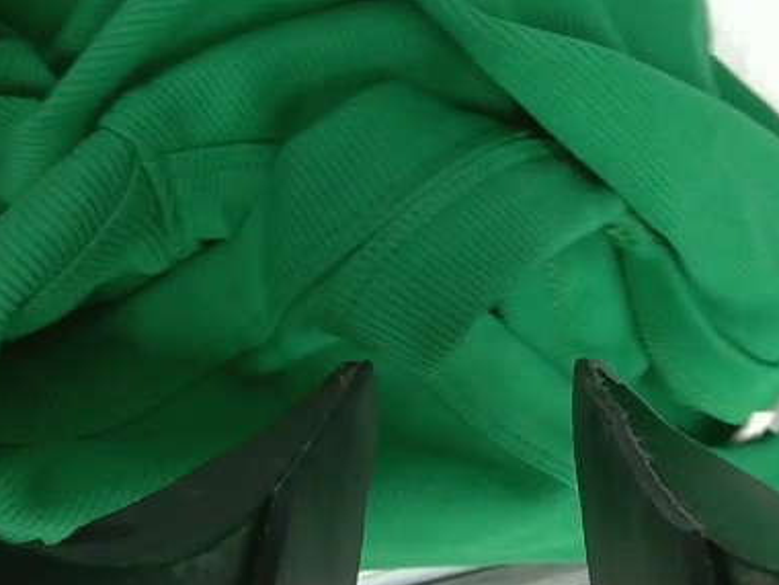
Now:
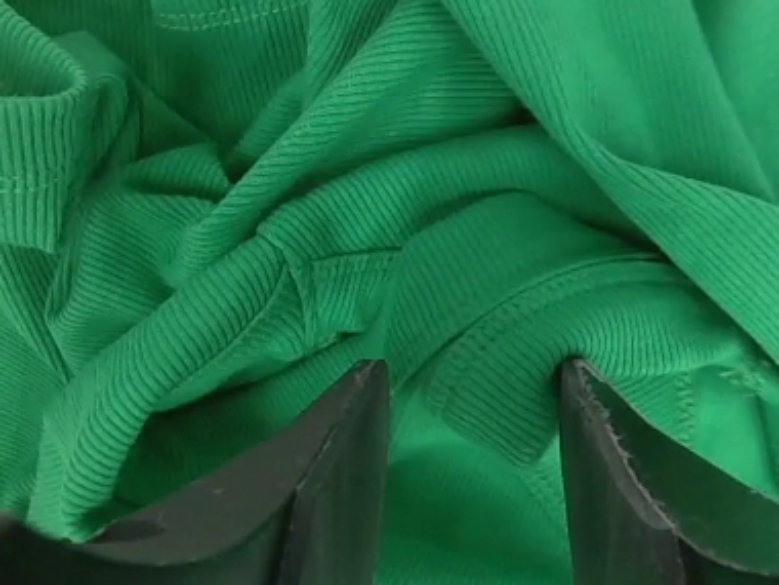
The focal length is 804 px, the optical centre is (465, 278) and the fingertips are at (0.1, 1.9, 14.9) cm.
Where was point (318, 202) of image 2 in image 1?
[166, 87]
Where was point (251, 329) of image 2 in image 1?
[106, 232]
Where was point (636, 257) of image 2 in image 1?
[517, 137]
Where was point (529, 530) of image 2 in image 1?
[420, 413]
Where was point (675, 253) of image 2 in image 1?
[545, 114]
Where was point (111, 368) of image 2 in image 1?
out of view
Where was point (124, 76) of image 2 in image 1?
out of view
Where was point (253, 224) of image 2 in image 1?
[94, 117]
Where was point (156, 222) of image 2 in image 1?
out of view
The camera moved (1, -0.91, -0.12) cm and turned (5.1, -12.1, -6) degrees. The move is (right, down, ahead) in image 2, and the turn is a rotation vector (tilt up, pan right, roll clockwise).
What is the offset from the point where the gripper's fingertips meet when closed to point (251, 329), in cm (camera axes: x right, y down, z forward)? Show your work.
Match in image 1: (106, 232)
Lens distortion: small
Corrected for the turn = (106, 232) rotated by (-5.1, 12.1, 6) degrees = (298, 278)
Disparity in y = 278 − 329 = -51 px
Pixels from centre = 278 − 278 = 0 px
Depth = (focal length × move down − pixels from centre × move ahead) / disparity = (804 × (-0.91) − 0 × (-0.12)) / (-51) = (-731.64 − 0) / (-51) = -731.64 / (-51) = 14.3 cm
Right of the camera = (x − centre x) × depth / focal length = (251 − 465) × 14.3 / 804 = -3.8 cm
Down from the camera = (y − centre y) × depth / focal length = (329 − 278) × 14.3 / 804 = 0.9 cm
Offset = (right, down, depth) − fingertips = (-3.8, 0.9, 14.3) − (0.1, 1.9, 14.9) = (-3.9, -1.0, -0.6) cm
Between the fingers? maybe
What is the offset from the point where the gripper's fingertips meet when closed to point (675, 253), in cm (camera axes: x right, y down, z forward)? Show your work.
Match in image 1: (545, 114)
Lens distortion: small
Corrected for the turn = (545, 114) rotated by (-5.1, 12.1, 6) degrees = (734, 200)
Disparity in x = 734 − 675 = 59 px
Pixels from centre = 734 − 465 = 269 px
Depth = (focal length × move right − pixels from centre × move ahead) / disparity = (804 × 1 − 269 × (-0.12)) / 59 = (804 − (-32.28)) / 59 = 836.28 / 59 = 14.2 cm
Right of the camera = (x − centre x) × depth / focal length = (675 − 465) × 14.2 / 804 = 3.7 cm
Down from the camera = (y − centre y) × depth / focal length = (253 − 278) × 14.2 / 804 = -0.4 cm
Offset = (right, down, depth) − fingertips = (3.7, -0.4, 14.2) − (0.1, 1.9, 14.9) = (3.6, -2.3, -0.7) cm
Between the fingers? no
